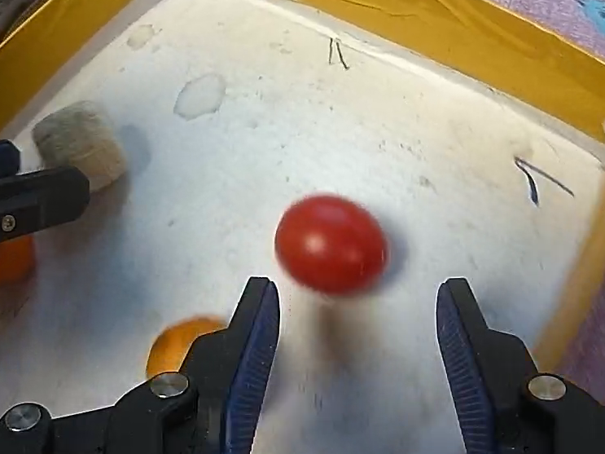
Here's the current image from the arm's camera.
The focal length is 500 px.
breadth of the red tomato ... 0.033 m
dist the red tomato at (329, 243) to the grey-green fuzzy fruit at (80, 143) ... 0.097 m
